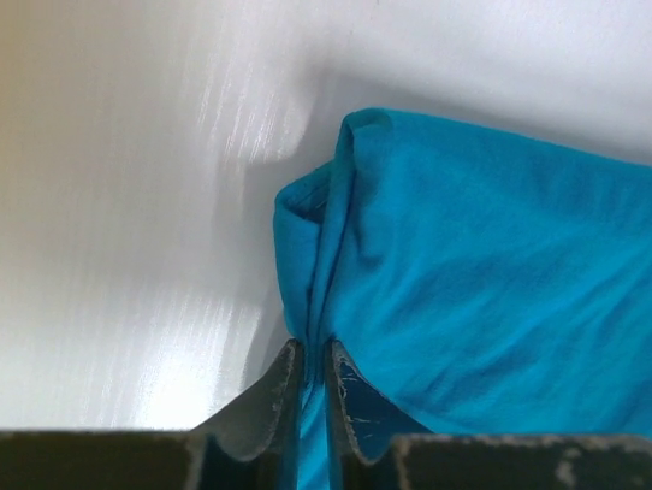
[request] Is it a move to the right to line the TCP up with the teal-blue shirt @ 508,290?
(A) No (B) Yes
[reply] (B) Yes
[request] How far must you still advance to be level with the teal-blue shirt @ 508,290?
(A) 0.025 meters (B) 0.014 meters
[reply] (A) 0.025 meters
